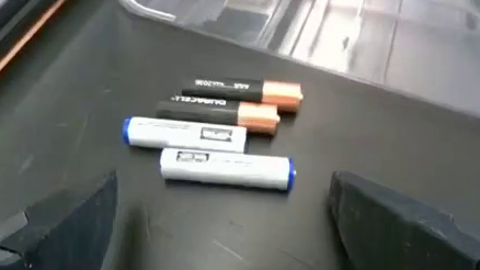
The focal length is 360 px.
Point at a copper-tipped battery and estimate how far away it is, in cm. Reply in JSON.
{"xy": [276, 93], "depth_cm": 13.0}
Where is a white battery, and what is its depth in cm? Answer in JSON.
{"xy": [150, 133], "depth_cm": 12.6}
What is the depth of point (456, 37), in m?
0.14
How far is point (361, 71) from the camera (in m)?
0.14
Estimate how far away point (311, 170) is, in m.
0.12
